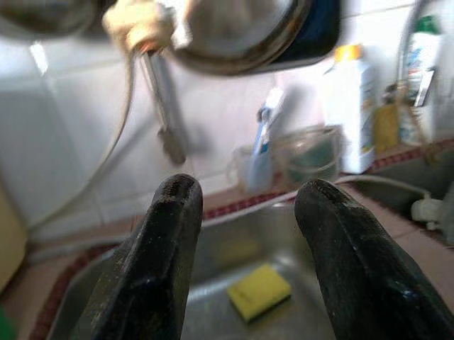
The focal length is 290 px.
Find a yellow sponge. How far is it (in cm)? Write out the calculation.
Location: (254, 294)
Opposite edges: (235, 307), (281, 276)
Size in the image = √((281 − 235)² + (307 − 276)²) = 55 px
True size ≈ 9.7 cm
Distance = focal length × true size ÷ size in the image = 290 × 9.7 ÷ 55 = 51.1 cm
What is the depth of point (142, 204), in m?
0.546
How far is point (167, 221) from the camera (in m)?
0.069
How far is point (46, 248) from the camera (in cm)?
48.5
